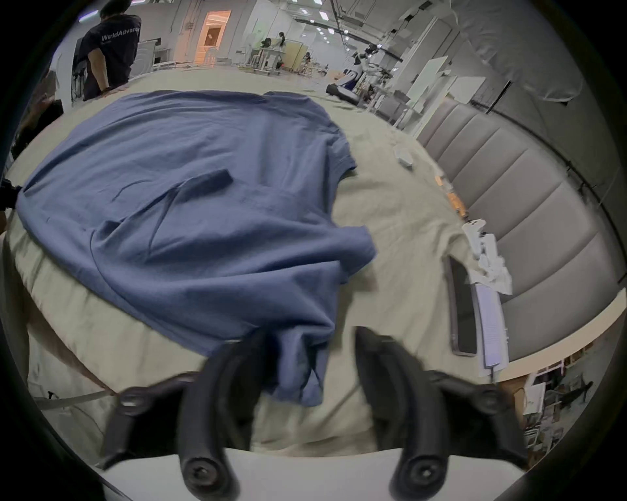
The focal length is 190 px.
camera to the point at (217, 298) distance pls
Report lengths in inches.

Around 4.1 in.

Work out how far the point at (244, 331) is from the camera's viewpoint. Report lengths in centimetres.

11.2 cm or so.

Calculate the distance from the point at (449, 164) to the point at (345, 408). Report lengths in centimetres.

It's about 84.1 cm.

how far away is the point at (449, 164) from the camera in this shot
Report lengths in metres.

Somewhere near 0.566 m.

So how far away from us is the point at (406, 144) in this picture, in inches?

Looks like 24.2 in.

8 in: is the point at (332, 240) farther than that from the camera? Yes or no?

No

